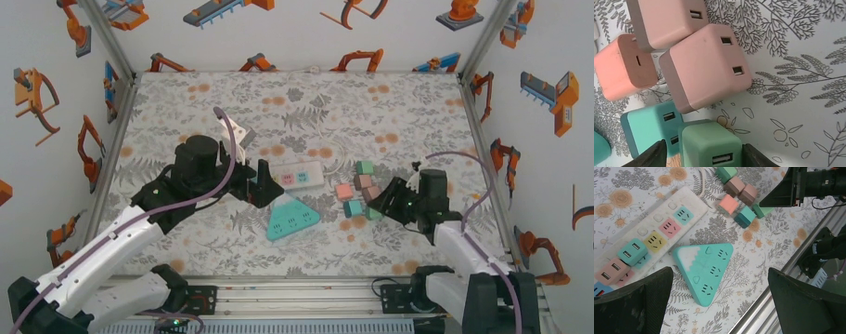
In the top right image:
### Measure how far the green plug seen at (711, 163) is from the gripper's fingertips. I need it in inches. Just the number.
0.8

